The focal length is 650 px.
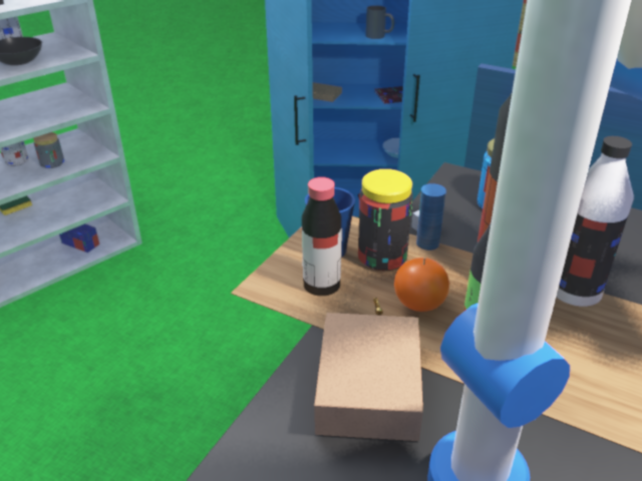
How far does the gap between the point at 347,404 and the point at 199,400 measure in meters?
1.324

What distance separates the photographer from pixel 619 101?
1.097 m

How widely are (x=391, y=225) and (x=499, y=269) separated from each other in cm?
39.1

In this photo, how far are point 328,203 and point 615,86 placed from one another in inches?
13.54

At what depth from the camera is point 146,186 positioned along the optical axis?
2.834 metres

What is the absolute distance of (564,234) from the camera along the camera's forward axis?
40.8 centimetres

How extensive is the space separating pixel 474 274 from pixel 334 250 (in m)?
0.190

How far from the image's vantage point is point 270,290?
839 millimetres

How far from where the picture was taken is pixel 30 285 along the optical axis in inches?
89.12

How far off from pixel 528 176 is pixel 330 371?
1.135 ft

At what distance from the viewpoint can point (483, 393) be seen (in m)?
0.481

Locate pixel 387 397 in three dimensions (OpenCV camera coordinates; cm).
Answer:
(6.5, 15.4, 63.4)

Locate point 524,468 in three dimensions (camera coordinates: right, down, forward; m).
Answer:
(0.183, 0.206, 0.580)

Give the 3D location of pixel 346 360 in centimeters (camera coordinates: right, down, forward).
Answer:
(2.7, 12.5, 67.5)

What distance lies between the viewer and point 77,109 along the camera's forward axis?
215.2 cm

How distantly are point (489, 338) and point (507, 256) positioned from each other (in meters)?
0.076

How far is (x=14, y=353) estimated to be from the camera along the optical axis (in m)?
2.023

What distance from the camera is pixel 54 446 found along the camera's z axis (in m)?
1.741
